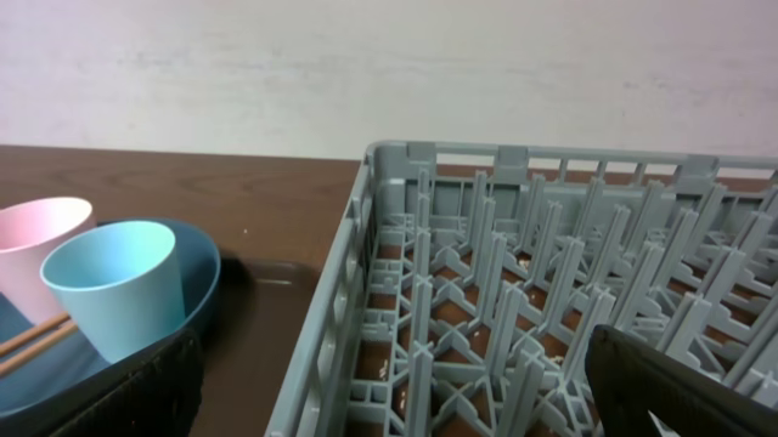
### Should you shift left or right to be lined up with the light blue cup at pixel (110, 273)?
I'm going with left.

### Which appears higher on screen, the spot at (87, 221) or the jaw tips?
The spot at (87, 221) is higher in the photo.

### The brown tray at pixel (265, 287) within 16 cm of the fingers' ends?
no

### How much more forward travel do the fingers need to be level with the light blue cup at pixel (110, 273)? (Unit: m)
Close to 0.165 m.

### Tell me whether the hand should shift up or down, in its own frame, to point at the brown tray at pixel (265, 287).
In gripper coordinates, the vertical direction toward the brown tray at pixel (265, 287) is down.

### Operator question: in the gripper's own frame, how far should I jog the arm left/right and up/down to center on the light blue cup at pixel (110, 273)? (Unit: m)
You'd move 0.198 m to the left and 0.083 m down.

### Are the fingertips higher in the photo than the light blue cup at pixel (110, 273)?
No.

